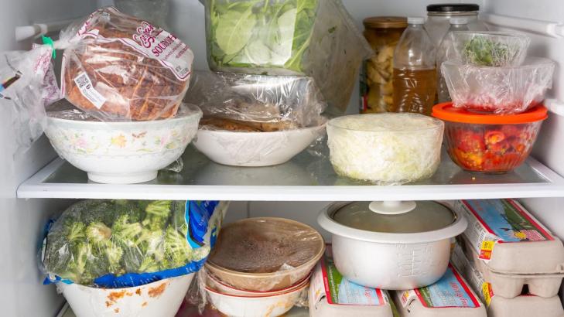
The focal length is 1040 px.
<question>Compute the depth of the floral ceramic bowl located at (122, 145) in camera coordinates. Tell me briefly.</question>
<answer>Looks like 5.1 feet.</answer>
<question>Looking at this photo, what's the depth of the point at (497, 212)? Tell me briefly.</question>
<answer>Maybe 5.9 feet.</answer>
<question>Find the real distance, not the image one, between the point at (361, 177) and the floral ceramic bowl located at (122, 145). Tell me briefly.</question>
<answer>It's about 1.2 feet.</answer>
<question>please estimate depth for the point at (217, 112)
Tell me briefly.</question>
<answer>I'd say 5.6 feet.</answer>
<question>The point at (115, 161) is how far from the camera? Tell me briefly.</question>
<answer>It's roughly 5.1 feet from the lens.</answer>
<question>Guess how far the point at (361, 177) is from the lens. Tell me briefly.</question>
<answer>5.3 feet, roughly.</answer>
